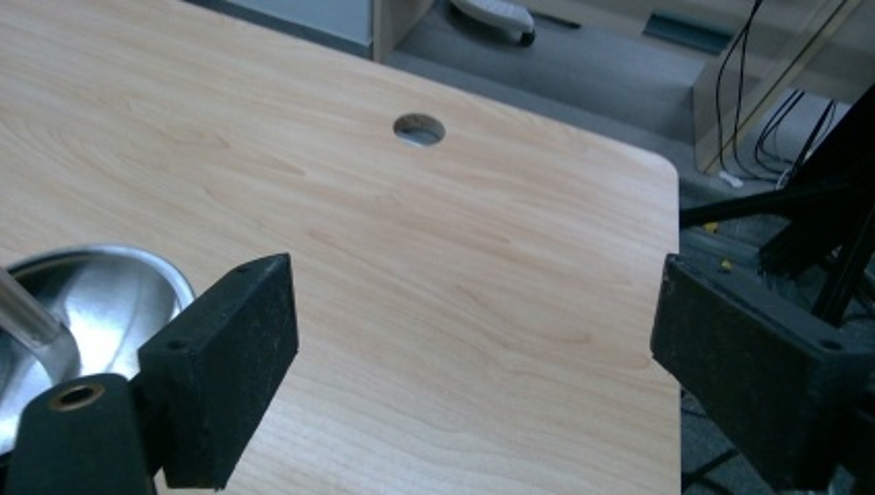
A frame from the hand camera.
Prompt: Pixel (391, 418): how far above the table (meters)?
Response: 0.000

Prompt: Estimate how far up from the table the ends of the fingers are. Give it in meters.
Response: 0.173

